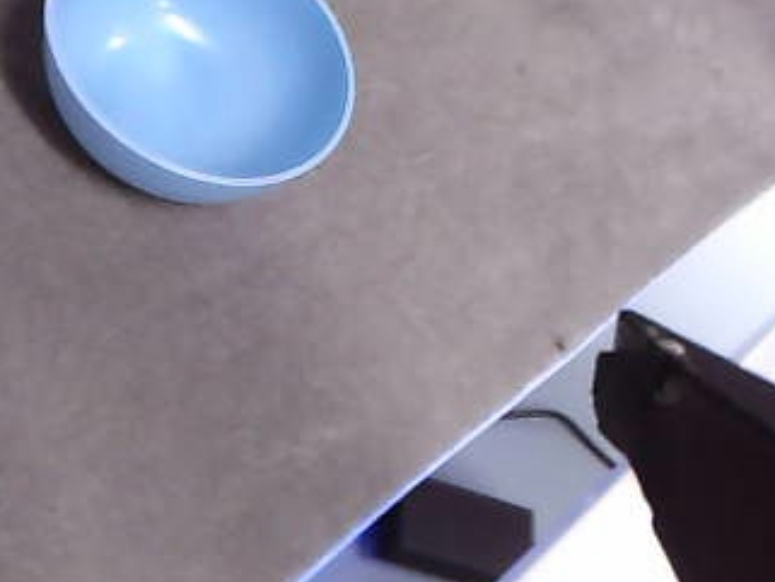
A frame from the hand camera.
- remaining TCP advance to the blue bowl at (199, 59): 378 mm.
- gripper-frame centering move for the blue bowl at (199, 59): Left 19 mm, then down 76 mm.
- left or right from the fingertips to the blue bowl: Left.
